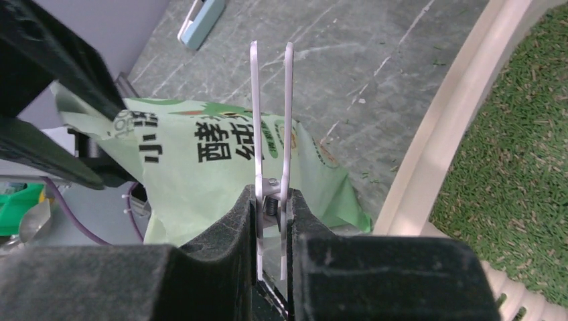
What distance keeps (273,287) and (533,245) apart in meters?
0.28

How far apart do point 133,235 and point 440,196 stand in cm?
52.7

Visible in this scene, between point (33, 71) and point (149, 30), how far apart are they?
0.55m

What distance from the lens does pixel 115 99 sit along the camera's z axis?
179mm

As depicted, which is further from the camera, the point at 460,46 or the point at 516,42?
the point at 460,46

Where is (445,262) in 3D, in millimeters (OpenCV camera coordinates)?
(18, 12, 33)

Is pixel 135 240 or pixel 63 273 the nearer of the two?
pixel 63 273

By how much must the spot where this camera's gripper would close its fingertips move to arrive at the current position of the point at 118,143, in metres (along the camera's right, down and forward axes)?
(-0.098, -0.028, 0.027)

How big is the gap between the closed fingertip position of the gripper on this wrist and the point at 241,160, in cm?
5.5

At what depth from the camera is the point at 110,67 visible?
660 millimetres

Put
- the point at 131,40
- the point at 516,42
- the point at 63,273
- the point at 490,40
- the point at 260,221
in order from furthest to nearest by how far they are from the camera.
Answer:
the point at 131,40 > the point at 516,42 > the point at 490,40 > the point at 260,221 > the point at 63,273

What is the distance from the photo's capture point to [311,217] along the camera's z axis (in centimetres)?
10.2

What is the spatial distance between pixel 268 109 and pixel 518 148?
0.30m

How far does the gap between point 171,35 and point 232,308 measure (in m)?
0.65

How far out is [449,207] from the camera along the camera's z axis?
281 mm

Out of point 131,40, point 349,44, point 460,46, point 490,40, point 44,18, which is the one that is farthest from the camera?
point 131,40

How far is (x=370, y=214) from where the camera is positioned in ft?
1.09

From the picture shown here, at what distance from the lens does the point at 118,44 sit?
2.079 feet

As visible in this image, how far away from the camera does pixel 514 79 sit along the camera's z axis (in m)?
0.27

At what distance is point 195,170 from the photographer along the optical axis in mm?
186

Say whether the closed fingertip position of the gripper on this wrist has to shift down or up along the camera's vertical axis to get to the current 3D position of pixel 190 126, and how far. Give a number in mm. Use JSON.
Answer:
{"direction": "up", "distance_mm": 40}

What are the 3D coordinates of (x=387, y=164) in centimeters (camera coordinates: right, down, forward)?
(11.2, 0.6, 33.1)

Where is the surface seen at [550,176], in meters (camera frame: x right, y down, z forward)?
(0.223, 0.015, 0.245)

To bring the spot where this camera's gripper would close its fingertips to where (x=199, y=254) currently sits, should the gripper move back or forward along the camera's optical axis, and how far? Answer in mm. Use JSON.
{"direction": "back", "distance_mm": 79}

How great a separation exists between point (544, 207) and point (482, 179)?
0.162 feet

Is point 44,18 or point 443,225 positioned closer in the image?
point 44,18

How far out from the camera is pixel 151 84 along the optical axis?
607 mm
